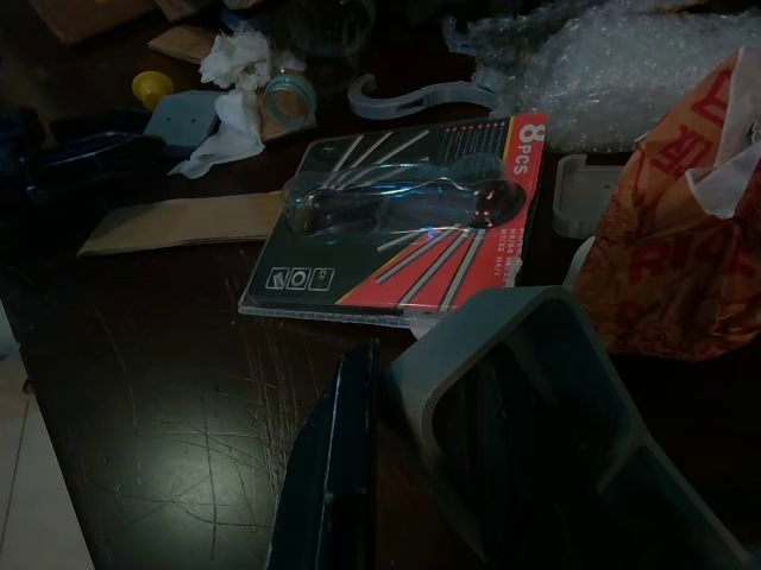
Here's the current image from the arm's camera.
[request] Range to the yellow cap at 151,86? (Unit: mm) Just the number.
[reply] 361
[request] How wide do my fingers need to spread to hold the yellow cap at 151,86? (Unit: mm) Just the number.
[reply] 28
